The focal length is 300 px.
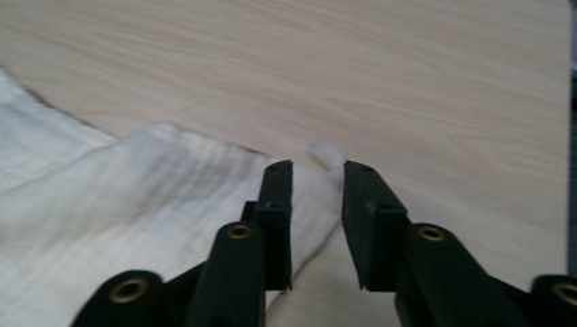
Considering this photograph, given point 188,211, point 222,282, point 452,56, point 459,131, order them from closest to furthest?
point 222,282
point 188,211
point 459,131
point 452,56

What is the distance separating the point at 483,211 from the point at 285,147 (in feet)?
0.34

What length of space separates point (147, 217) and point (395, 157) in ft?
0.44

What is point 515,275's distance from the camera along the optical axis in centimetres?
13.1

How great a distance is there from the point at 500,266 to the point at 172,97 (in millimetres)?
197

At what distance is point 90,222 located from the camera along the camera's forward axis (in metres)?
0.15

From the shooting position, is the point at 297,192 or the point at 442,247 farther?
the point at 297,192

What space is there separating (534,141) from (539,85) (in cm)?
4.2

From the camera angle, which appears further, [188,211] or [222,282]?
[188,211]

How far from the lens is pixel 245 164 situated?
0.16 m

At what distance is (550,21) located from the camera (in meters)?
0.20

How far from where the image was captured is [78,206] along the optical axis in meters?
0.15

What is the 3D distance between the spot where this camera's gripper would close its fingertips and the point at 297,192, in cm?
3.3

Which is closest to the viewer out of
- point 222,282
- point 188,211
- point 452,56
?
point 222,282

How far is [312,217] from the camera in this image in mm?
143

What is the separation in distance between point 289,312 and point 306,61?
14.7cm

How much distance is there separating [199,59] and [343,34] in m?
0.10

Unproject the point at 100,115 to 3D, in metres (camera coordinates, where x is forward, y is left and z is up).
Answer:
(0.181, 0.115, 0.030)

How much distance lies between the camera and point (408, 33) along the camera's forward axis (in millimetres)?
202

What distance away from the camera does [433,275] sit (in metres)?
0.06

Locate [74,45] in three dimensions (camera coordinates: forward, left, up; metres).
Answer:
(0.210, 0.153, 0.085)

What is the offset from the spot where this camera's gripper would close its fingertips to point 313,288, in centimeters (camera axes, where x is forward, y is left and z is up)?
(2.0, -0.3, -4.7)

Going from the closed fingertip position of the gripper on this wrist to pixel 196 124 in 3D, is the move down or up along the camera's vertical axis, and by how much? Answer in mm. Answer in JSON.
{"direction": "up", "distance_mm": 32}

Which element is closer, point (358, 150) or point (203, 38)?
point (358, 150)

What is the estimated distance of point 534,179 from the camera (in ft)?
0.49

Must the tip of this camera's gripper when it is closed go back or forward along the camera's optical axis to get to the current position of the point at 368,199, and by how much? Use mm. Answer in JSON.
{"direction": "back", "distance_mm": 33}

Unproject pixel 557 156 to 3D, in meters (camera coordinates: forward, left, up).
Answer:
(0.156, -0.144, 0.004)
